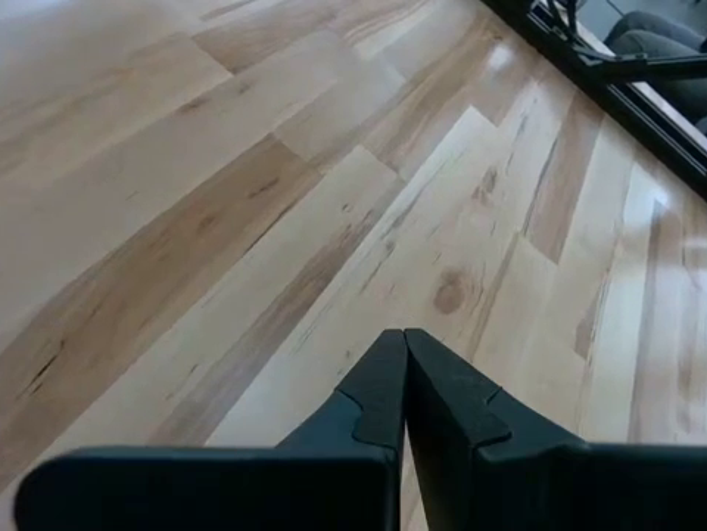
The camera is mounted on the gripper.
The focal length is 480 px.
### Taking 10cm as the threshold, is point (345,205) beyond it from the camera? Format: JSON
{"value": true}

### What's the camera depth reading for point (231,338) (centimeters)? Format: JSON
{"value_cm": 22.8}

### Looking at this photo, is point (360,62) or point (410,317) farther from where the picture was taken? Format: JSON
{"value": "point (360,62)"}

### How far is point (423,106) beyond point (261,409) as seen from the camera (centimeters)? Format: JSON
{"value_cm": 17.7}

